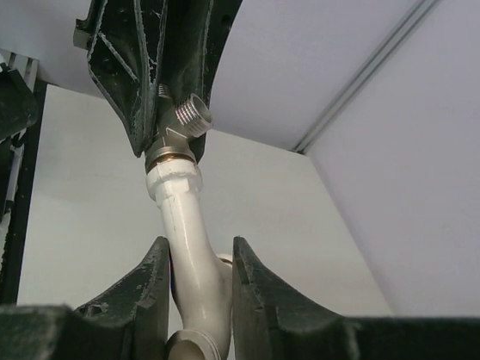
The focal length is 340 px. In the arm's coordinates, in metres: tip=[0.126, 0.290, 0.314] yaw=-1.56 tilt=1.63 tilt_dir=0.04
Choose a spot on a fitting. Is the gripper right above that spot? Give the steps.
Fitting: at (179, 129)
Going straight down, the gripper lands at: (203, 244)
Error right in the image ≈ -0.021 m
Error up in the image ≈ 0.051 m
Image right, in the arm's axes = (cos(yaw), sin(yaw)) = (cos(-1.56), sin(-1.56)) = (0.011, -1.000)
Image up, in the arm's axes = (-sin(yaw), cos(yaw)) = (1.000, 0.011)
Move = error right × image right + error up × image up = -0.021 × (0.011, -1.000) + 0.051 × (1.000, 0.011) = (0.051, 0.022) m
Target = tip + move = (0.126, 0.290) + (0.051, 0.022) = (0.177, 0.312) m
Distance to move = √(0.051² + 0.022²) = 0.056 m
Lined up (within 0.02 m)? 0.056 ≥ 0.02, so no
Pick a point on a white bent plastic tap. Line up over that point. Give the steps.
White bent plastic tap: at (195, 276)
Going straight down, the gripper lands at: (203, 244)
Error right in the image ≈ -0.005 m
Error up in the image ≈ -0.020 m
Image right, in the arm's axes = (cos(yaw), sin(yaw)) = (cos(-1.56), sin(-1.56)) = (0.011, -1.000)
Image up, in the arm's axes = (-sin(yaw), cos(yaw)) = (1.000, 0.011)
Move = error right × image right + error up × image up = -0.005 × (0.011, -1.000) + (-0.020) × (1.000, 0.011) = (-0.020, 0.005) m
Target = tip + move = (0.126, 0.290) + (-0.020, 0.005) = (0.106, 0.295) m
Distance to move = √((-0.020)² + 0.005²) = 0.021 m
Lined up before moving (within 0.02 m)? 0.021 ≥ 0.02, so no
